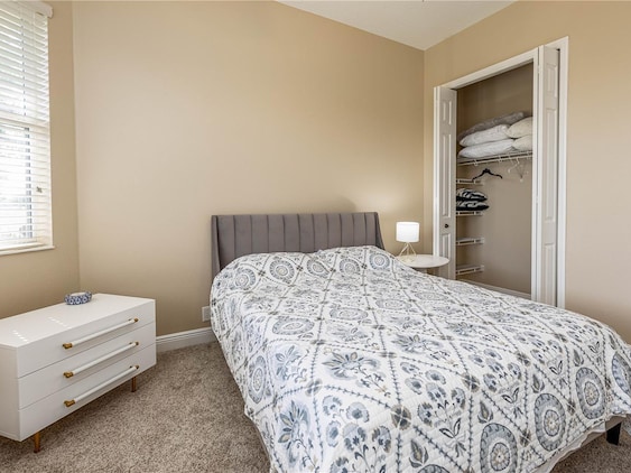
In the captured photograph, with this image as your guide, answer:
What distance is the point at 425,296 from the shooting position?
84.3 inches

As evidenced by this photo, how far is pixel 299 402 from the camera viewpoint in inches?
45.6

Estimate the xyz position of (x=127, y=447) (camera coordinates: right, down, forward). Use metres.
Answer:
(-0.92, 1.03, 1.78)

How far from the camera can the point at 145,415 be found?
2.05 metres

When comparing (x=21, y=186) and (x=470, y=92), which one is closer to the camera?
(x=21, y=186)

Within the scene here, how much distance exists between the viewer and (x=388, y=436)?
1020 mm

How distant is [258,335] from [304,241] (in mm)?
1649

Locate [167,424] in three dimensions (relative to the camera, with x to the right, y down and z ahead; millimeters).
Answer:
(-797, 1016, 1965)

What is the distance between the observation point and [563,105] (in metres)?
2.77

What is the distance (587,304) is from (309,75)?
123 inches

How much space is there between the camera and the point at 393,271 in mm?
2914

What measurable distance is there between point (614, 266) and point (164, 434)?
10.4 ft

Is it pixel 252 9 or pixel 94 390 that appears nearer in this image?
pixel 94 390

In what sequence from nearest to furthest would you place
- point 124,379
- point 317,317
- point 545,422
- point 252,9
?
point 545,422 < point 317,317 < point 124,379 < point 252,9

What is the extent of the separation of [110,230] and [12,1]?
4.84 ft

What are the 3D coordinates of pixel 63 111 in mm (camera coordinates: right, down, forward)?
(-1702, -847, 2491)

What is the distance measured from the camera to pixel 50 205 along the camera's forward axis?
8.01ft

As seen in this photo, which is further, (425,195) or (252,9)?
(425,195)

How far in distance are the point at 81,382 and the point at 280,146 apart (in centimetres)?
231

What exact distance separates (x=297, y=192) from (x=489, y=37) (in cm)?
239

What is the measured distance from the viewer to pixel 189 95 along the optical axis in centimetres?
292

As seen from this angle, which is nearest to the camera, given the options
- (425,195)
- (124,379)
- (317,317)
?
(317,317)

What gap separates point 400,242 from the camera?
4.10 m
